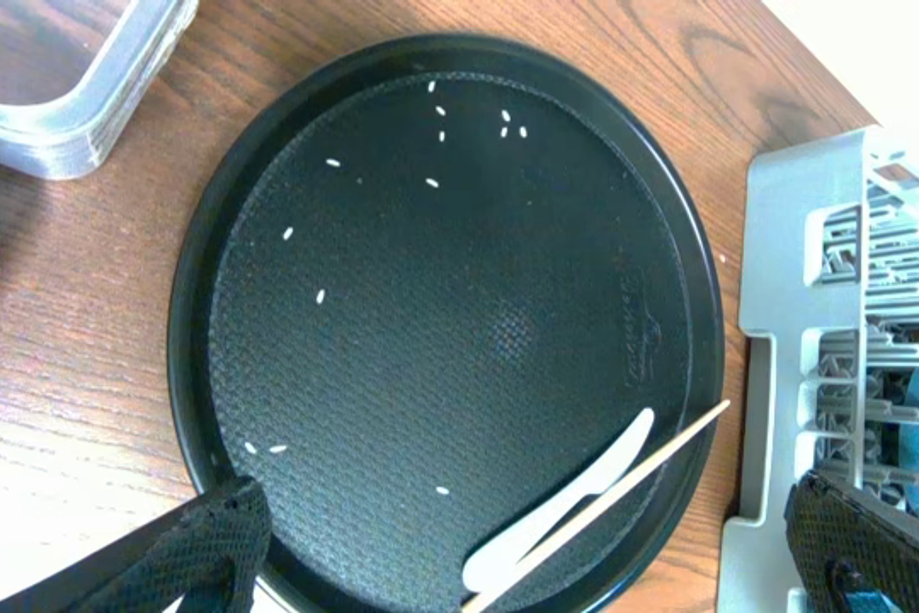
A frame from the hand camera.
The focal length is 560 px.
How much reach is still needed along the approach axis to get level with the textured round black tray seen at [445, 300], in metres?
0.219
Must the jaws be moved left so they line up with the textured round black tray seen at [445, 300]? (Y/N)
Y
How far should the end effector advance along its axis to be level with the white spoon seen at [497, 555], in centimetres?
15.6
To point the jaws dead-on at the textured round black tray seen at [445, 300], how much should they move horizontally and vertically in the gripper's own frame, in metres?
left: 0.049; down: 0.065
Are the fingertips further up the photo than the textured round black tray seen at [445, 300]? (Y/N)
N
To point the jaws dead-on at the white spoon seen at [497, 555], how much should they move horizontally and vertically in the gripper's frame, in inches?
left: 0.7; down: 7.9
